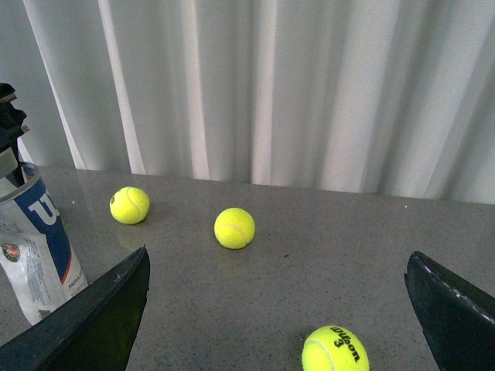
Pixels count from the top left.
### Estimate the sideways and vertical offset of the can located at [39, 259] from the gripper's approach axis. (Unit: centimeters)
Left by 21.3 centimeters, down by 14.0 centimeters.

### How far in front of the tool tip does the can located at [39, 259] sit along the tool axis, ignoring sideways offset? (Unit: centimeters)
About 14.8 centimeters.

